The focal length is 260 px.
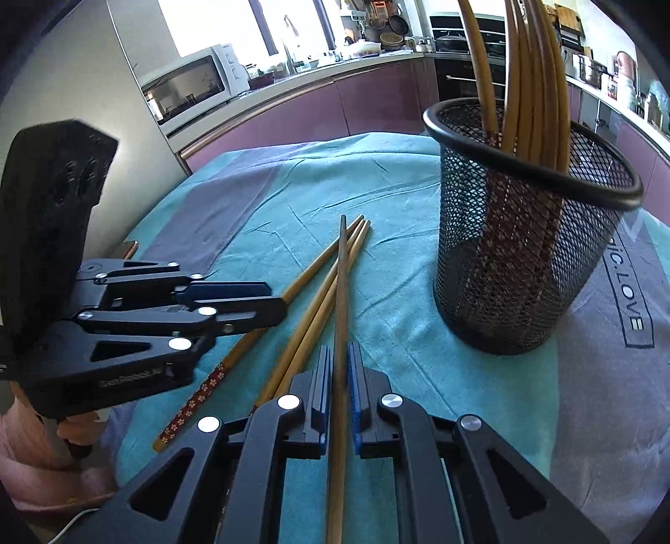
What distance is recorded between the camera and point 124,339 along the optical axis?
71 millimetres

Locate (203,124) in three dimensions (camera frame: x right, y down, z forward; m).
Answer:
(-0.339, -0.421, 0.492)

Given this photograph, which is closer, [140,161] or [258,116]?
[140,161]

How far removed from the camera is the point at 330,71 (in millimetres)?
750

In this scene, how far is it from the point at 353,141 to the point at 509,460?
1.038 feet

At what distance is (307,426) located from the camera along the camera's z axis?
0.228 feet

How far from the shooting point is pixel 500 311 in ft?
0.292

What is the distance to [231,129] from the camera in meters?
0.560

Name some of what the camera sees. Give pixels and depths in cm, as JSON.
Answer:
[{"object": "dark brown wooden chopstick", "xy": [341, 293], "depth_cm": 13.8}]

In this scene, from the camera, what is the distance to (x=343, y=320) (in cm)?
12.9

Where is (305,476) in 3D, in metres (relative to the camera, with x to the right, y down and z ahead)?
(-0.014, 0.084, 0.094)

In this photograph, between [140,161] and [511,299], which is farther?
[140,161]

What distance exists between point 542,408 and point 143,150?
2.036 feet

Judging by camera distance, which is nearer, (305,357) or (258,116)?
(305,357)

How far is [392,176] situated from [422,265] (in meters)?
0.105

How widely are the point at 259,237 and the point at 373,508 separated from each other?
0.664 feet

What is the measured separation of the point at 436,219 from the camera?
0.550 ft

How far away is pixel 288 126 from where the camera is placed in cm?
71.5
